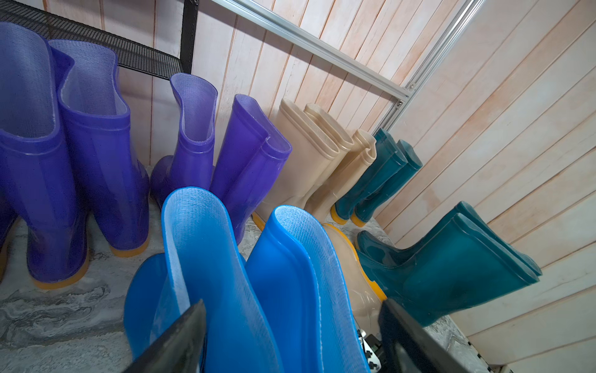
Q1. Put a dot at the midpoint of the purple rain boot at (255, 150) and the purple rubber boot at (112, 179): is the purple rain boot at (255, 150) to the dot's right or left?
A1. Right.

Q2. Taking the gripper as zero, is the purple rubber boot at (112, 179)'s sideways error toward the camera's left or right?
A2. Left.

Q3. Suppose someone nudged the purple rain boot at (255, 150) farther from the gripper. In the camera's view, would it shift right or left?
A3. Left.

